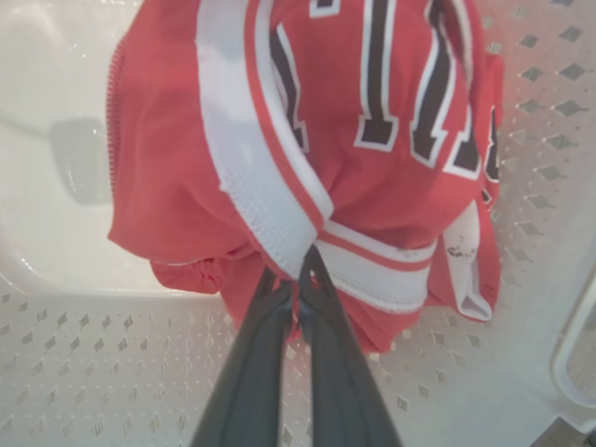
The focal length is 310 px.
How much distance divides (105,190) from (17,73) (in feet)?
0.246

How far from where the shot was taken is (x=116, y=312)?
20.9cm

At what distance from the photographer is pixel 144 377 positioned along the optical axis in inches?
7.11

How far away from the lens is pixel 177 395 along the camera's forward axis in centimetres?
17.5

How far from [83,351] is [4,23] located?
0.182 m

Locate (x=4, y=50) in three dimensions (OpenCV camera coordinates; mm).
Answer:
(-153, -90, 151)

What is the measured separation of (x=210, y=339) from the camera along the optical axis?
0.685ft

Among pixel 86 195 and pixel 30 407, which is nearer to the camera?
pixel 30 407

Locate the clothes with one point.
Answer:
(257, 143)

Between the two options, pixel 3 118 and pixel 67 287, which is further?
pixel 67 287

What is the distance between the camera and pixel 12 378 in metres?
0.160

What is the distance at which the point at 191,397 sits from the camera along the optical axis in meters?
0.175

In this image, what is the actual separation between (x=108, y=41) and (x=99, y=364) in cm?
18.2

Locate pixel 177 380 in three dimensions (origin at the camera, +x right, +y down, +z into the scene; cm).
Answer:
(-7.1, 9.2, 18.2)

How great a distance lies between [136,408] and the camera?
0.543 ft

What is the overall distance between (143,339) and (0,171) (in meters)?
0.130

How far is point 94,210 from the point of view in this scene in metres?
0.192
